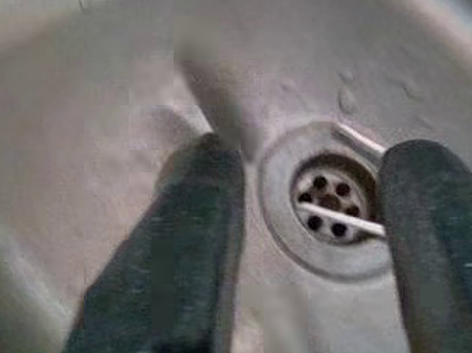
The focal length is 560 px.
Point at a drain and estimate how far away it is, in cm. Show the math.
Position in the image: (311, 168)
Opposite edges: (311, 125), (330, 277)
Span in the image = √((330 - 311)² + (277 - 125)²) = 153 px
Physical span ≈ 7.6 cm
Distance from the camera = focal length · physical span / span in the image = 560 · 7.6 / 153 = 27.8 cm
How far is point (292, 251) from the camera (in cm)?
25.9
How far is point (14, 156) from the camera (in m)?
0.252
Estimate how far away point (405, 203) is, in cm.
8.1
